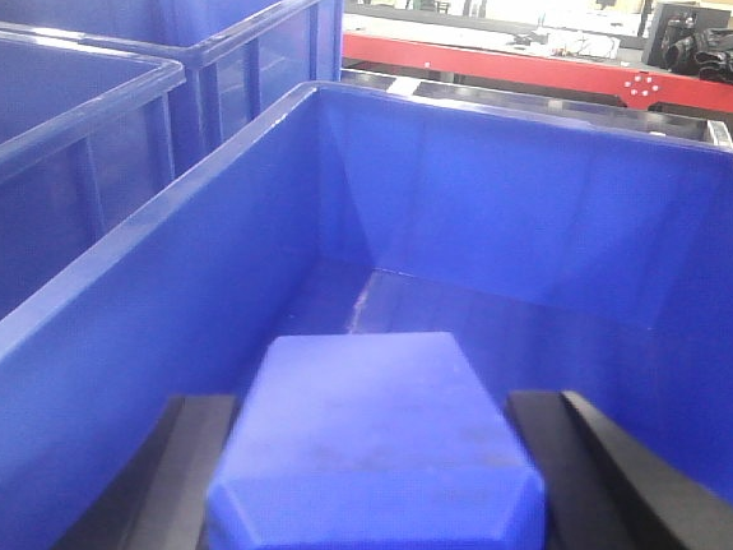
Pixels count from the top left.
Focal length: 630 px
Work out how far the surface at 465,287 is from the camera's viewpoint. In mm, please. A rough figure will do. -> 582 mm
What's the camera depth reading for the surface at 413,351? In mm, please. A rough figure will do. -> 111 mm
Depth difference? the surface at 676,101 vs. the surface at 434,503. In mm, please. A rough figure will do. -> 1156 mm
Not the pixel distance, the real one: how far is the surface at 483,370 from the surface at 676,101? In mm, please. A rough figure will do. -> 987 mm
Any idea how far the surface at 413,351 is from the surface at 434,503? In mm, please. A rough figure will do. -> 38 mm
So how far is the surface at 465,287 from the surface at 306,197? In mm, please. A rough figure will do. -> 167 mm
